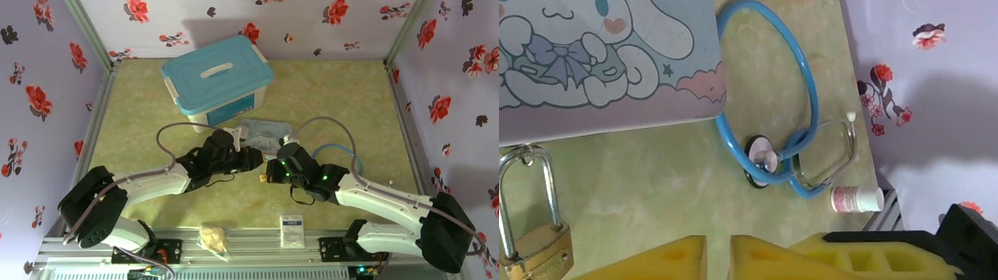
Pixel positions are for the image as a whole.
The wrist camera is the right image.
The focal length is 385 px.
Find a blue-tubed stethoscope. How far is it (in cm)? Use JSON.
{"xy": [812, 96], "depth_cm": 42.1}
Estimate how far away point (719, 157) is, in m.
0.295
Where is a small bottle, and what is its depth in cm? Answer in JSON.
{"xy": [855, 196], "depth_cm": 42.1}
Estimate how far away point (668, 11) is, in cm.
16.5
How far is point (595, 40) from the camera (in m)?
0.134
